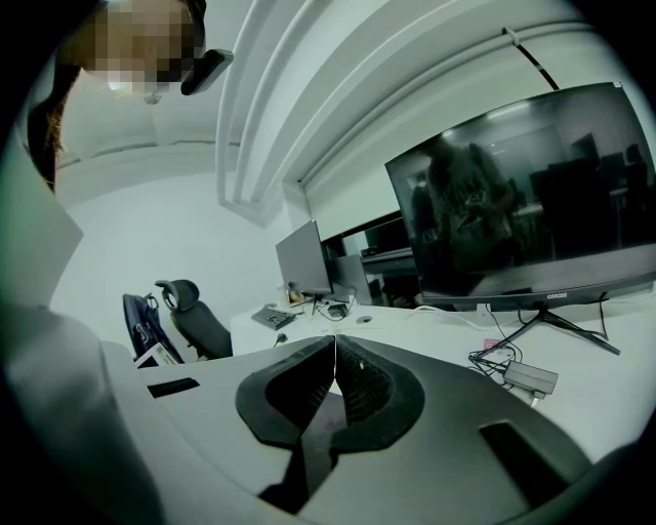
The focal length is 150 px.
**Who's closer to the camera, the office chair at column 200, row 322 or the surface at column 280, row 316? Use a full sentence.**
Comparing the office chair at column 200, row 322 with the surface at column 280, row 316, the nearer to the camera is the office chair at column 200, row 322.

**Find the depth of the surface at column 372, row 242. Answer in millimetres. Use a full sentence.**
The estimated depth of the surface at column 372, row 242 from the camera is 1033 mm.

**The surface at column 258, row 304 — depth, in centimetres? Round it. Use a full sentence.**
The camera sees the surface at column 258, row 304 at a depth of 163 cm.

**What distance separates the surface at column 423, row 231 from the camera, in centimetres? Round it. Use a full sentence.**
The distance from the camera to the surface at column 423, row 231 is 31 cm.

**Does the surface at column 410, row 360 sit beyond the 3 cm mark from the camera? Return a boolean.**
true

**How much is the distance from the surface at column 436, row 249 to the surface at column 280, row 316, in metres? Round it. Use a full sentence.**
Taking depth into account, the surface at column 436, row 249 and the surface at column 280, row 316 are 0.77 m apart.

